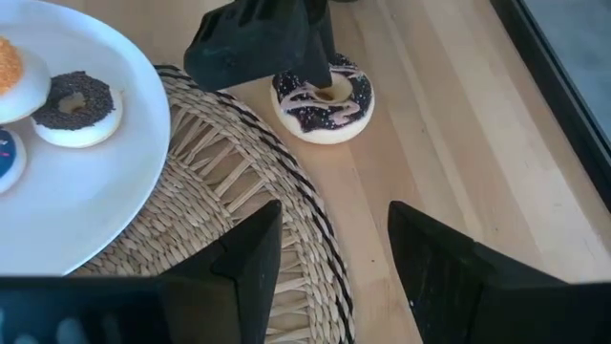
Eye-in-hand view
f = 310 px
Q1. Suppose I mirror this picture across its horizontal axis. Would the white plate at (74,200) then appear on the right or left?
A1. left

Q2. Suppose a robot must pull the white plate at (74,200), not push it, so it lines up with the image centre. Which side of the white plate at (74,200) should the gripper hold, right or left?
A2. right

